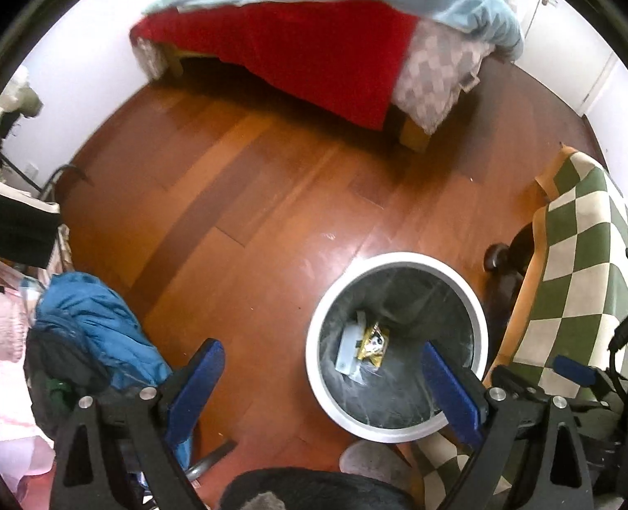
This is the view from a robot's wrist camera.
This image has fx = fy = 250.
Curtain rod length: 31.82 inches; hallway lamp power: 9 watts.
Input: I want to know how far the round white trash bin at 395,260 is from the camera. In centimeters, please. No need to be exact. Number only.
Output: 32
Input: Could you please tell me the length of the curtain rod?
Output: 31.82 inches
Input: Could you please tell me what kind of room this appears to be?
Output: A bedroom
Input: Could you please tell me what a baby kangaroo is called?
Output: A baby kangaroo is called a joey.
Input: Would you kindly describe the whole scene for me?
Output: The view looks down at a round, lined bin with a few bits of litter inside, with black and blue gripper jaws near the bottom. A bed with red and light blue covers is at the top, a pile of clothes is on the left, and green and white checkered fabric is on the right.
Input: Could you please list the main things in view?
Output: Trash bin, bed, clothes, checkered fabric, gripper jaws
Input: Between the point at 346,350 and the spot at pixel 280,93, which is at greater depth?
Output: spot at pixel 280,93
Input: What depth would a depth sensor at the camera report for the spot at pixel 363,272? In centimeters, please. No need to be exact. Number only.
Output: 31
Input: How far apart, point to point, are the point at 346,350 and the yellow snack packet at 373,343? In centimeters, please. No need to be exact. Number only.
Output: 6
